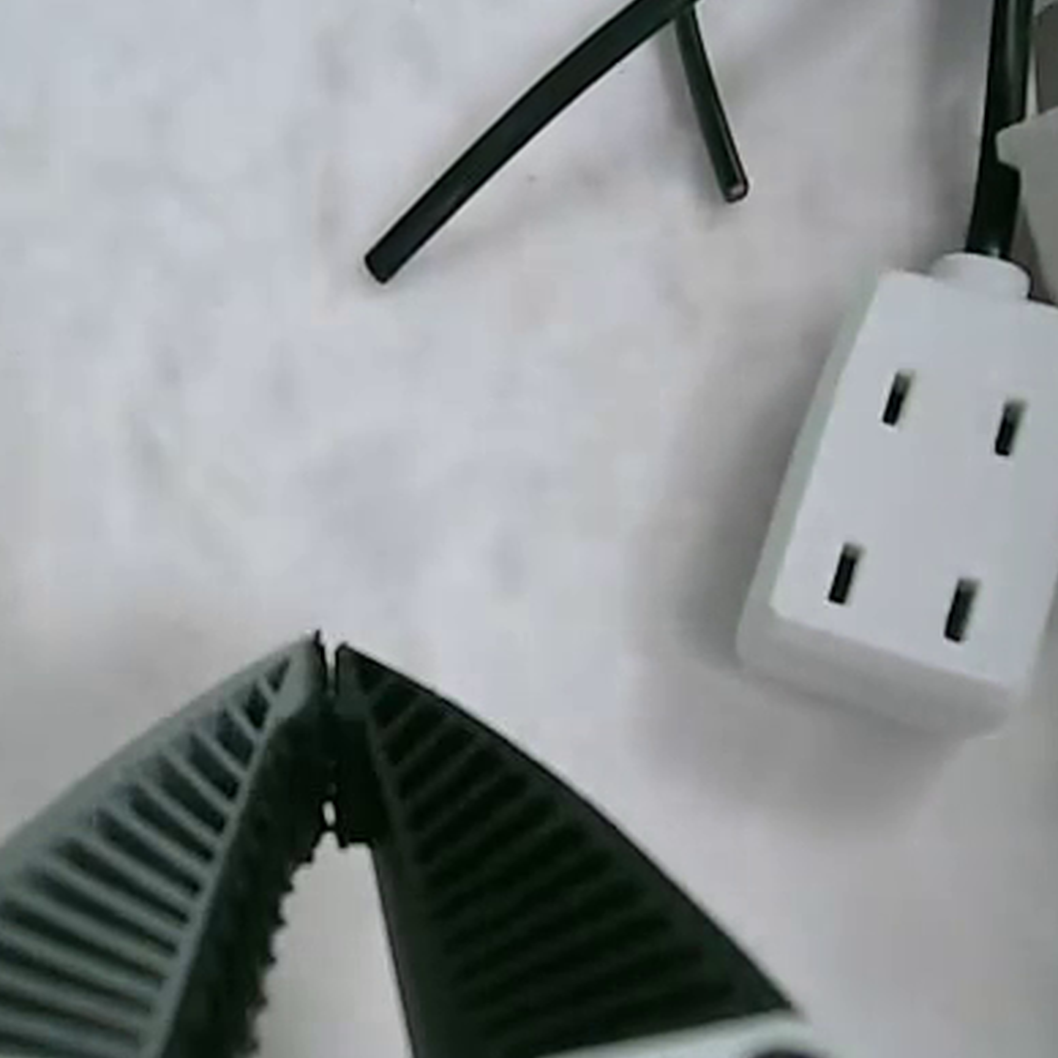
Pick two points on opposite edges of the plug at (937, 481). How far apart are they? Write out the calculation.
Real span ≈ 4.9 cm
Edges: (867, 703), (1008, 262)
Span in pixels = √((1008 − 867)² + (703 − 262)²) = 463 px
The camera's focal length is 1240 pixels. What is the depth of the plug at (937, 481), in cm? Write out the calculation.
Distance from the camera = focal length × real span ÷ span in pixels = 1240 × 4.9 ÷ 463 = 13.1 cm
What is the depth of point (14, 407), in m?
0.15
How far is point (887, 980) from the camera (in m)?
0.12
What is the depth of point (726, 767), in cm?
13.2
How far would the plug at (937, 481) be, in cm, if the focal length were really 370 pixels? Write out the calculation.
Distance from the camera = focal length × real span ÷ span in pixels = 370 × 4.9 ÷ 463 = 3.9 cm
